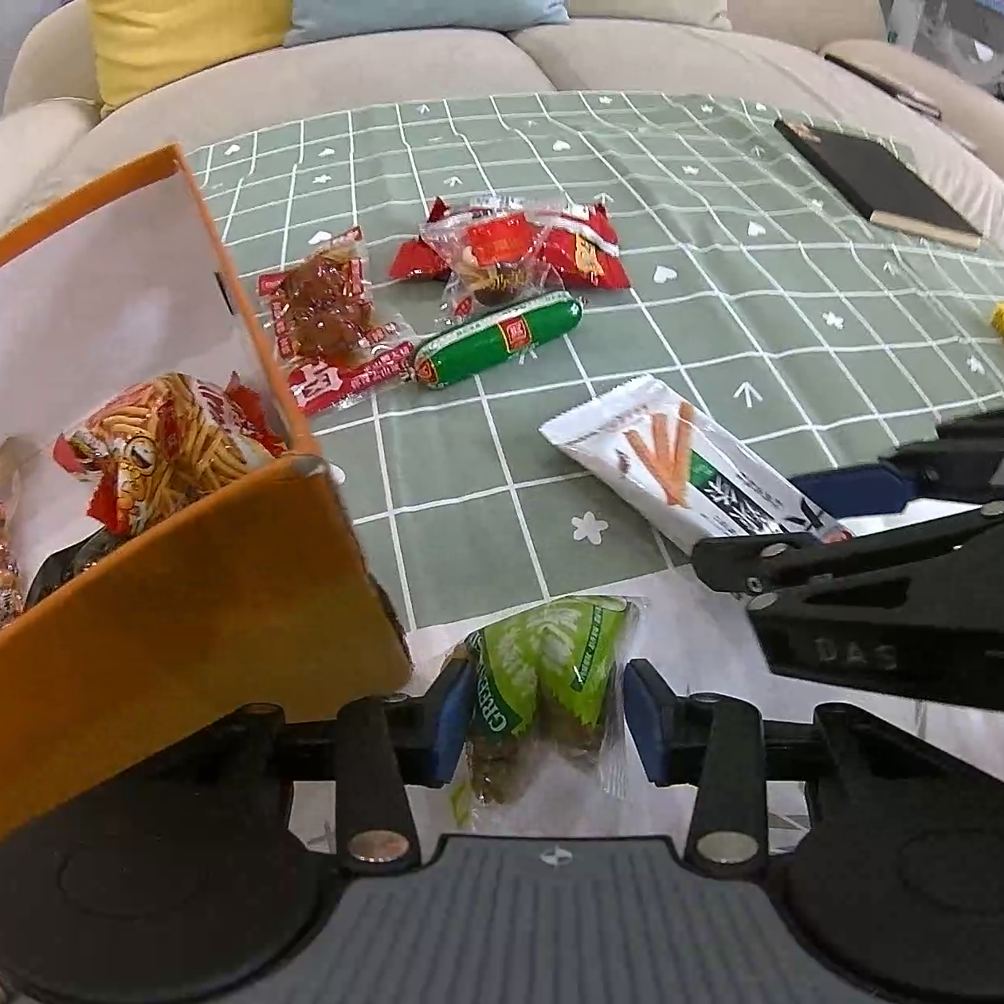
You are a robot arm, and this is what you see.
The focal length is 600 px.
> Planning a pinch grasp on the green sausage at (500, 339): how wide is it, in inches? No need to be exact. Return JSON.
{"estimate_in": 1}
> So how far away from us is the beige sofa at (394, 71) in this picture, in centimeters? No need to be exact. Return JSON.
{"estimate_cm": 52}
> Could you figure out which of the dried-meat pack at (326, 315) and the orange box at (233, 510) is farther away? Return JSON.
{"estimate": "dried-meat pack"}
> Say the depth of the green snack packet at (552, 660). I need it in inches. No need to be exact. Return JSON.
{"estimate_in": 5}
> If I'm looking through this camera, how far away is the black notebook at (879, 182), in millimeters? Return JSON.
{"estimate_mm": 421}
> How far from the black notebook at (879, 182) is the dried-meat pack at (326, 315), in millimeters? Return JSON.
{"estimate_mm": 491}
